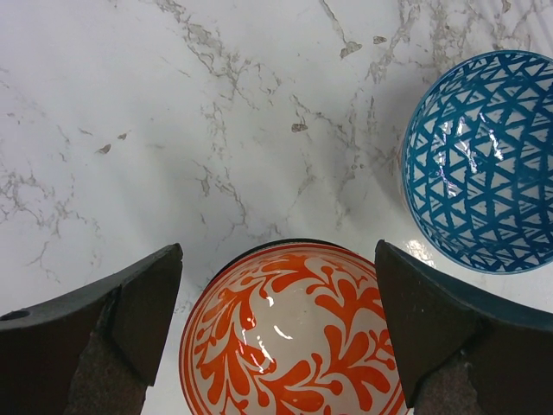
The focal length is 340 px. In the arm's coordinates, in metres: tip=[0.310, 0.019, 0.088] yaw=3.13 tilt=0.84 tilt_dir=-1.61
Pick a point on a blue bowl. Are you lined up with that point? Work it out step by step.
Blue bowl: at (479, 143)
Going straight down, the gripper lands at: (275, 232)
Gap right in the picture ≈ 0.134 m
Gap up in the picture ≈ 0.059 m
Picture right, in the arm's axes = (cos(yaw), sin(yaw)) = (cos(3.13), sin(3.13)) = (-1.000, 0.012)
Picture up, in the arm's axes = (-sin(yaw), cos(yaw)) = (-0.012, -1.000)
Move = gap right × picture right + gap up × picture up = 0.134 × (-1.000, 0.012) + 0.059 × (-0.012, -1.000) = (-0.135, -0.057) m
New position = tip + move = (0.310, 0.019) + (-0.135, -0.057) = (0.175, -0.038) m
Length of the move = √((-0.135)² + (-0.057)²) = 0.147 m
Lined up (within 0.02 m)? 0.147 ≥ 0.02, so no
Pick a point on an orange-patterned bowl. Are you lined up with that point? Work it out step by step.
Orange-patterned bowl: at (285, 336)
Going straight down, the gripper lands at: (275, 232)
Gap right in the picture ≈ 0.006 m
Gap up in the picture ≈ -0.059 m
Picture right, in the arm's axes = (cos(yaw), sin(yaw)) = (cos(3.13), sin(3.13)) = (-1.000, 0.012)
Picture up, in the arm's axes = (-sin(yaw), cos(yaw)) = (-0.012, -1.000)
Move = gap right × picture right + gap up × picture up = 0.006 × (-1.000, 0.012) + (-0.059) × (-0.012, -1.000) = (-0.005, 0.059) m
New position = tip + move = (0.310, 0.019) + (-0.005, 0.059) = (0.305, 0.078) m
Length of the move = √((-0.005)² + 0.059²) = 0.059 m
Lined up (within 0.02 m)? 0.059 ≥ 0.02, so no
